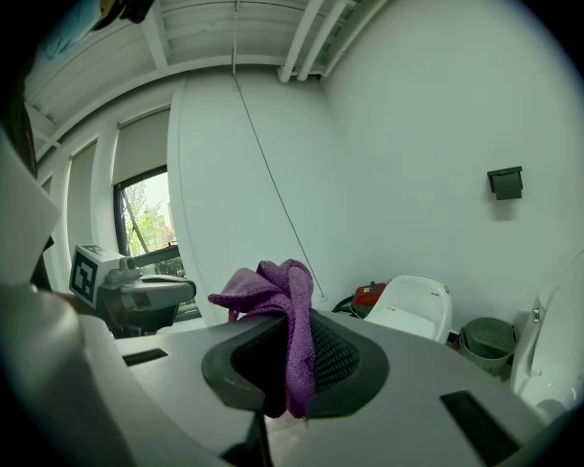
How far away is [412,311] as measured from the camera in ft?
1.889

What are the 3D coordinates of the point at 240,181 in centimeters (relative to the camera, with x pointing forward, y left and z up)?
(99.5, 37.5, 38.2)

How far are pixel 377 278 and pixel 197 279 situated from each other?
155.5 cm

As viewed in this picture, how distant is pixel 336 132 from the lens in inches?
49.67

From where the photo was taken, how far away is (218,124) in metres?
0.949

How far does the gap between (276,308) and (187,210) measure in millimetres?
1089

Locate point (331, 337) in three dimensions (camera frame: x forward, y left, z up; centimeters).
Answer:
(7.0, -2.3, -6.0)

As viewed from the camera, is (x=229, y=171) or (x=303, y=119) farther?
(x=303, y=119)

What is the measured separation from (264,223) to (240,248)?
0.807ft

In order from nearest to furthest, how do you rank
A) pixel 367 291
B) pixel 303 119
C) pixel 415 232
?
pixel 415 232 < pixel 367 291 < pixel 303 119

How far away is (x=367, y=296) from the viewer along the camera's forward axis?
0.972m

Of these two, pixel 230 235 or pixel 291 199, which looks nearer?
pixel 230 235

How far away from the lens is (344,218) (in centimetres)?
122.8

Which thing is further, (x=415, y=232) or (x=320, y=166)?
(x=320, y=166)

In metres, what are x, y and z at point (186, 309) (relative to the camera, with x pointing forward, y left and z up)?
(1.104, 1.014, -0.716)

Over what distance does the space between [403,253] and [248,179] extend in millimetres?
1320

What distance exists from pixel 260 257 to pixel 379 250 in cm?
103.7

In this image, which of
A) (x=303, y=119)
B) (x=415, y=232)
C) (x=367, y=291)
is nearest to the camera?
(x=415, y=232)

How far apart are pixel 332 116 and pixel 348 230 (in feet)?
4.018

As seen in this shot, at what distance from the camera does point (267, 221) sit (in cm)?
104.1

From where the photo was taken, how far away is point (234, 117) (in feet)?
3.221

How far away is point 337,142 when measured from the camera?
125.3 cm

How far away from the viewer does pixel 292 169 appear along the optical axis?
1.108 meters
